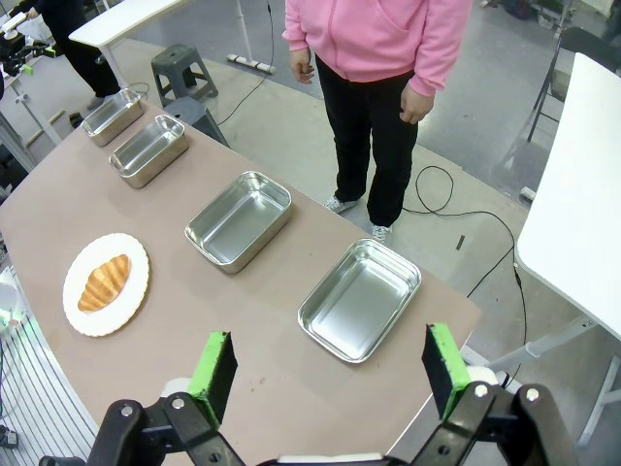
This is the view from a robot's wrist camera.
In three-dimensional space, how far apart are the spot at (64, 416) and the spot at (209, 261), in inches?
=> 19.9
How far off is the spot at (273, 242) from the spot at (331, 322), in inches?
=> 7.3
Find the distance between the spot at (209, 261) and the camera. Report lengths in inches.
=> 25.9
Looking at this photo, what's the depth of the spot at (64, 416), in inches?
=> 23.5
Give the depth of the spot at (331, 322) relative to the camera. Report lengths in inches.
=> 22.1
